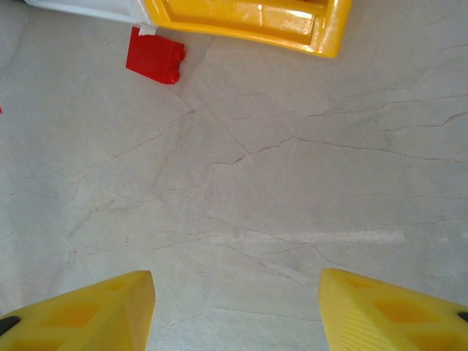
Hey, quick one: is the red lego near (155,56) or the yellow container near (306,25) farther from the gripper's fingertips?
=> the red lego
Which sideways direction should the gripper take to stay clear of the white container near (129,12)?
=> right
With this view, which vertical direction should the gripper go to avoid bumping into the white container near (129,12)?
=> down
